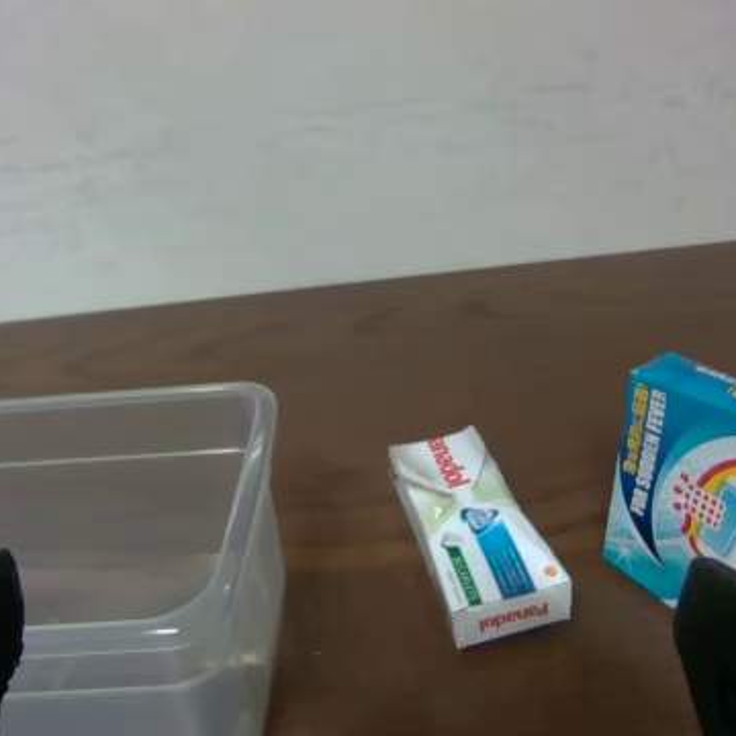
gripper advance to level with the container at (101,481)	19.3 cm
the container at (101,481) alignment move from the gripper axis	left: 12.0 cm; down: 11.2 cm
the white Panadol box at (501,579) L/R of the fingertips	right
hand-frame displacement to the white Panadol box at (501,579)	right: 6.2 cm; down: 12.0 cm; forward: 13.8 cm
